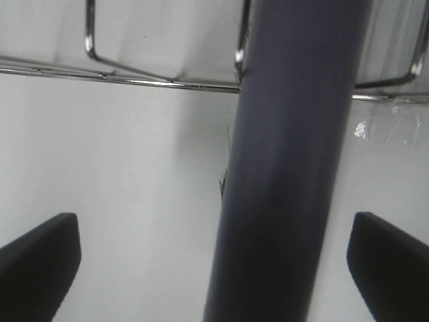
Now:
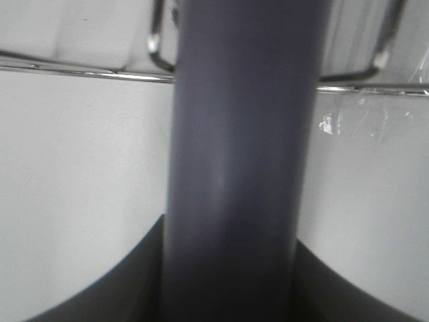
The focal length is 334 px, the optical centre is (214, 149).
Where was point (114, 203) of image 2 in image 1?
[162, 199]
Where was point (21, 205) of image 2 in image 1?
[81, 198]
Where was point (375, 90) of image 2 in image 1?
[407, 99]
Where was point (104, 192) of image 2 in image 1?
[154, 189]
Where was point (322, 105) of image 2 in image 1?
[357, 113]
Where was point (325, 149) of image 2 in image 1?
[359, 154]
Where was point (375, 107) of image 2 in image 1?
[407, 115]
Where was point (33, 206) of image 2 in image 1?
[91, 200]
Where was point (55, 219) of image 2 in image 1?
[109, 211]
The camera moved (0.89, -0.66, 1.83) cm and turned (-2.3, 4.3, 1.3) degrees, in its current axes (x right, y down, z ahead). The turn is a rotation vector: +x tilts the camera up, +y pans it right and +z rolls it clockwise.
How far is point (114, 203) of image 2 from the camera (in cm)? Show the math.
In image 1: (162, 199)
Lens distortion: small
Corrected for the turn = (162, 199) rotated by (2.3, -4.3, -1.3) degrees = (137, 187)
Disparity in x = 137 - 114 = 23 px
Pixels from centre = 137 - 214 = -77 px
Depth = (focal length × move right - pixels from centre × move ahead) / disparity = (334 × 0.89 - (-77) × 1.83) / 23 = (297.26 - (-140.91)) / 23 = 438.17 / 23 = 19.1 cm
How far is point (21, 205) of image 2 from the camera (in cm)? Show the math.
In image 1: (81, 198)
Lens distortion: small
Corrected for the turn = (81, 198) rotated by (2.3, -4.3, -1.3) degrees = (53, 189)
Disparity in x = 53 - 21 = 32 px
Pixels from centre = 53 - 214 = -161 px
Depth = (focal length × move right - pixels from centre × move ahead) / disparity = (334 × 0.89 - (-161) × 1.83) / 32 = (297.26 - (-294.63)) / 32 = 591.89 / 32 = 18.5 cm
